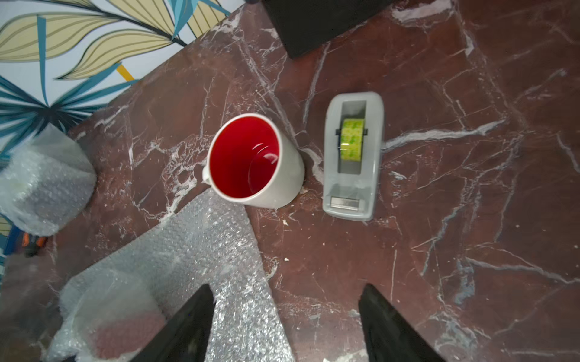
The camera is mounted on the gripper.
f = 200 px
From where the picture was taken, the spot at pixel <87, 275> is about 37.8 cm away.
The z-distance from the camera to the grey tape dispenser seen at <353, 156> is 19.0 cm.
Along the optical axis, the spot at pixel <143, 116> is offset behind the spot at pixel <278, 193> by 20.2 cm.
Between the spot at pixel <63, 198> and the spot at pixel <304, 27>, the nearer to the camera turns out to be the spot at pixel <304, 27>.
Of the spot at pixel <439, 253> and the spot at pixel <98, 295>, the camera is farther from the spot at pixel <98, 295>.
